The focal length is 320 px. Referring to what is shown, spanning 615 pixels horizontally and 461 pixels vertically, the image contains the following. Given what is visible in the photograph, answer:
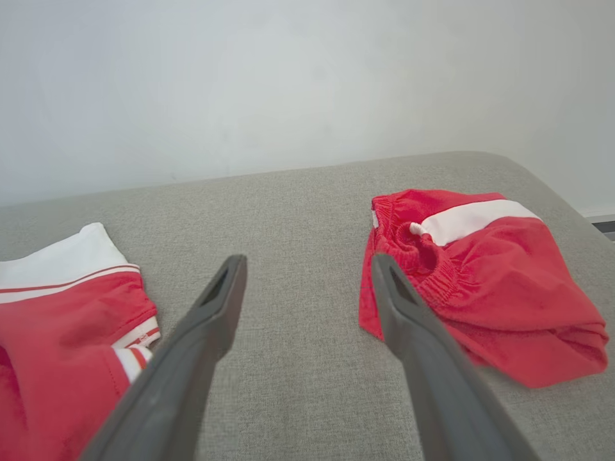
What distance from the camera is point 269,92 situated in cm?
49.9

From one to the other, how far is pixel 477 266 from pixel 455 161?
0.828ft

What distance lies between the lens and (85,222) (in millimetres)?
368

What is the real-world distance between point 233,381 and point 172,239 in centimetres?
17.0

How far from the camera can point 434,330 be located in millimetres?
76

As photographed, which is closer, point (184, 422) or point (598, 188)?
point (184, 422)

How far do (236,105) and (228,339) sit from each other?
1.615ft

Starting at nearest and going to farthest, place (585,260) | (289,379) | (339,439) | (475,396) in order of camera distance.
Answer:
1. (475,396)
2. (339,439)
3. (289,379)
4. (585,260)

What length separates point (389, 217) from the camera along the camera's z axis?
0.860 feet

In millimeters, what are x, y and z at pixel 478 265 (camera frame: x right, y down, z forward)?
(119, 24, 212)

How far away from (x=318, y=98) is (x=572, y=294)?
434 millimetres

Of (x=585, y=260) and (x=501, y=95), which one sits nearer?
(x=585, y=260)

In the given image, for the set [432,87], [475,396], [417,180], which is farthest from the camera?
[432,87]

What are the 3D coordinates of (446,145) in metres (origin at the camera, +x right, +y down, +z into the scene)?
(0.256, -0.157, 0.567)

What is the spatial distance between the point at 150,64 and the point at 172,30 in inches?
2.42

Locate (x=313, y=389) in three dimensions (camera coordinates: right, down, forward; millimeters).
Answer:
(4, 103, 202)

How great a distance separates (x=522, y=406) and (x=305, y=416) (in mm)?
132

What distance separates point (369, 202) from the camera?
0.344 metres

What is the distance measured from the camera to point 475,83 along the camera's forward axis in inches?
19.62

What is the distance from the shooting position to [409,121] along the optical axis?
53.6cm

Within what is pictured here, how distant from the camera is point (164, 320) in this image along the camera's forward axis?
0.247 m

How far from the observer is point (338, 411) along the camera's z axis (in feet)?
0.629

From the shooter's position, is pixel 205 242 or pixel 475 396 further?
pixel 205 242
